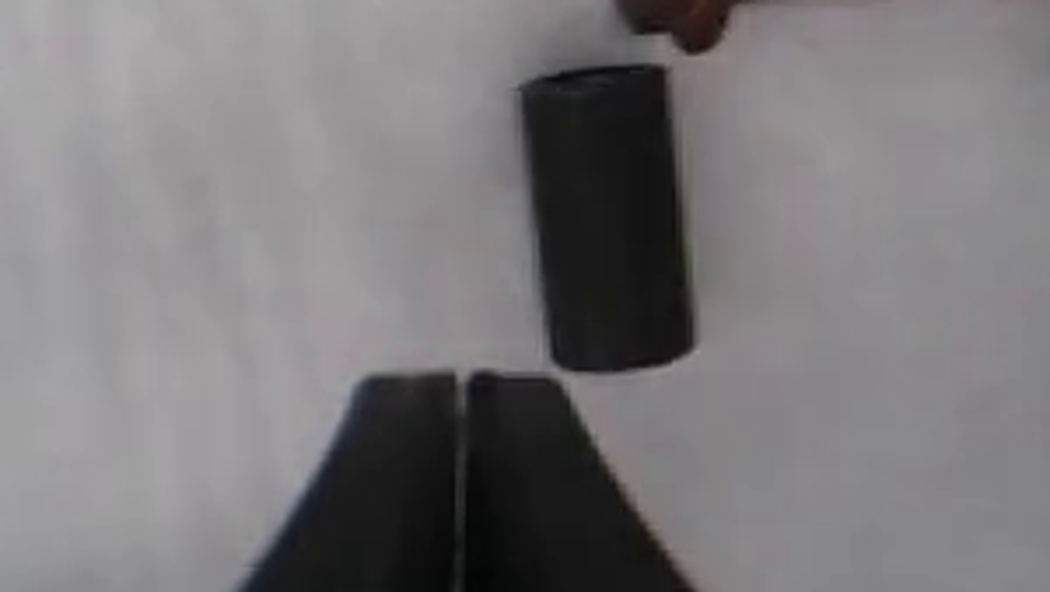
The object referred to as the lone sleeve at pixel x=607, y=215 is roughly 3 cm long.
